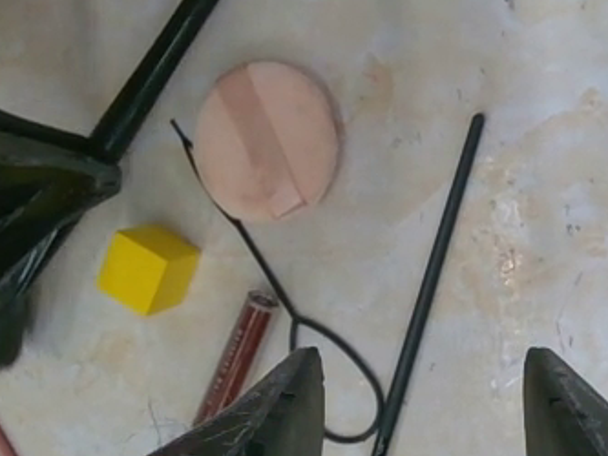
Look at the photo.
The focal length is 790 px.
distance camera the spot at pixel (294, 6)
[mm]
Maybe 304 mm.
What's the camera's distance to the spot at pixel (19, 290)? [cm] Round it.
It's about 35 cm away.
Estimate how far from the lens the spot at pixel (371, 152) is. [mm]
297 mm or so.
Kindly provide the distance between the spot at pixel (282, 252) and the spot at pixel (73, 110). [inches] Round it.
Looks like 4 in.
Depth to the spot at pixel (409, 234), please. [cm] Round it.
I'd estimate 29 cm.
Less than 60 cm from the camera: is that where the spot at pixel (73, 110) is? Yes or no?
Yes.
